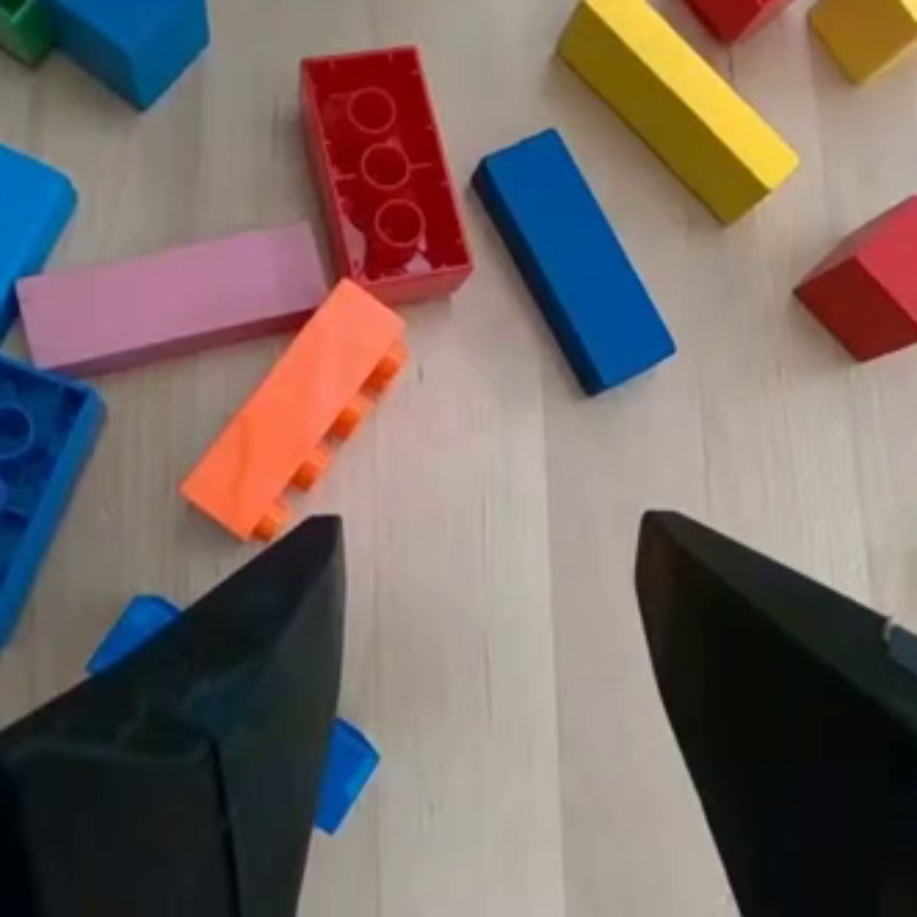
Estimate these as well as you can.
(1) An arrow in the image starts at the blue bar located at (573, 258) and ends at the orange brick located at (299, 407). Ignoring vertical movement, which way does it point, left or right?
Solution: left
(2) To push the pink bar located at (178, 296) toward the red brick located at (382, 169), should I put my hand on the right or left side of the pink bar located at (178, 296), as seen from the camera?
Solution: left
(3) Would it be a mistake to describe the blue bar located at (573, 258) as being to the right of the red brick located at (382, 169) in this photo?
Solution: no
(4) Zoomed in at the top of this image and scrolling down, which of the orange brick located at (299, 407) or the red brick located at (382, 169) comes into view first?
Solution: the red brick
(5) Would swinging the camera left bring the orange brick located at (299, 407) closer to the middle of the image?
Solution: yes
